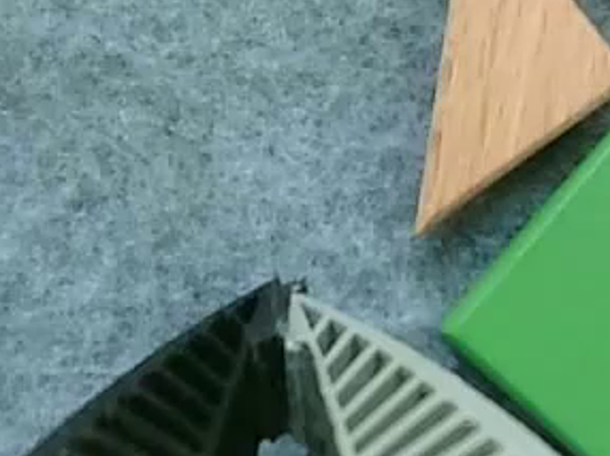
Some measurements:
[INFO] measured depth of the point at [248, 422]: 11.3 centimetres
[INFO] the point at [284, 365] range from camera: 11.8 centimetres
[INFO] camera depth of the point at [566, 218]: 11.7 centimetres
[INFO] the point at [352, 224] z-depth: 13.1 centimetres
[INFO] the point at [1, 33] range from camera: 13.9 centimetres
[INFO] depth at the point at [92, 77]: 13.7 centimetres
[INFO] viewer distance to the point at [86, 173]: 13.7 centimetres
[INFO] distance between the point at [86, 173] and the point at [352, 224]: 3.9 centimetres
